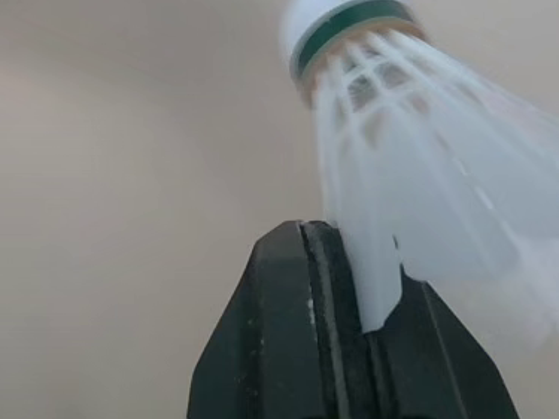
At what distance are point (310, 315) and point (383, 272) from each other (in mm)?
11

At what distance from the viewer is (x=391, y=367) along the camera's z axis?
0.061m

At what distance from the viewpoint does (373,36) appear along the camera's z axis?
10.1 centimetres

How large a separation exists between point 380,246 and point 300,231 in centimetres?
1.0

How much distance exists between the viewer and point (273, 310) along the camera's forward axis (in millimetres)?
66

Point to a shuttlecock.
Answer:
(449,154)

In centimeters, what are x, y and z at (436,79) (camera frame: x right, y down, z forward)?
(2.6, -2.2, 9.8)

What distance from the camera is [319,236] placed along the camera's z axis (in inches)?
2.98

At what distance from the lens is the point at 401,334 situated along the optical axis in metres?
0.065

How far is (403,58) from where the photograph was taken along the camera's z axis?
0.098 meters

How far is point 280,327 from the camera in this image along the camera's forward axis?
0.064 metres

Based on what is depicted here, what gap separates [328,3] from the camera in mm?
102

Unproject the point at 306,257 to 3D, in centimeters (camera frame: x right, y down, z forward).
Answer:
(0.3, 0.6, 7.2)
